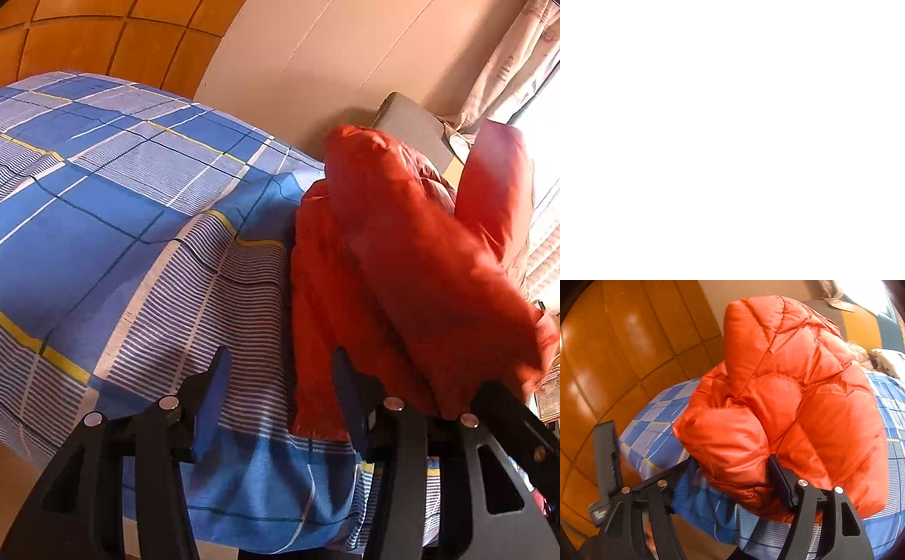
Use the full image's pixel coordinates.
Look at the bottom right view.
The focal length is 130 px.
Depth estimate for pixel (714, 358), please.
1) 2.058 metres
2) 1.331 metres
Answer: 2) 1.331 metres
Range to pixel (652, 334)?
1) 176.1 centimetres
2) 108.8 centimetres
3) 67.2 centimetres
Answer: 3) 67.2 centimetres
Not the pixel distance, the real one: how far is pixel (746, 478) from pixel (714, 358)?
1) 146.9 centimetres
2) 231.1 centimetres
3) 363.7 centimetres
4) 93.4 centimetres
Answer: 1) 146.9 centimetres
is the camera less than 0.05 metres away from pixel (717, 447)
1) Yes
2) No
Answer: 2) No
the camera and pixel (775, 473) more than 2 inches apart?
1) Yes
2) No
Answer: 1) Yes
